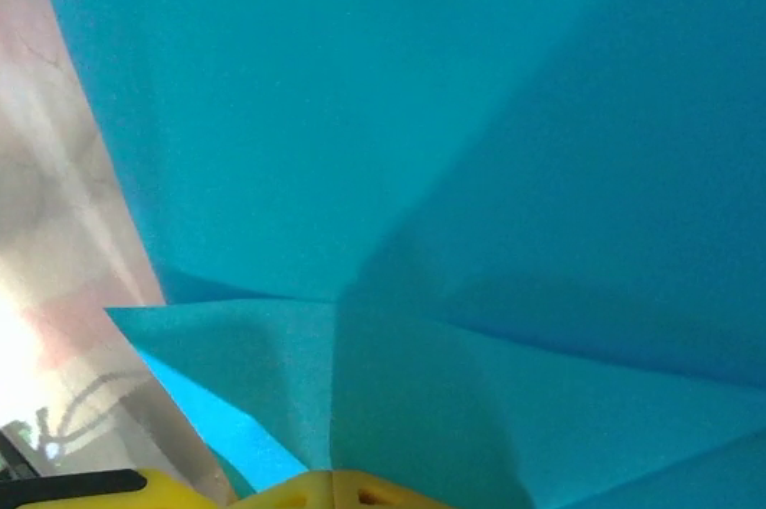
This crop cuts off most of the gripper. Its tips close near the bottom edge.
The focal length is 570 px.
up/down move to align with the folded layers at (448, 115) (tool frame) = up by 64 mm
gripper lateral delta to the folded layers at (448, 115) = right by 9 mm
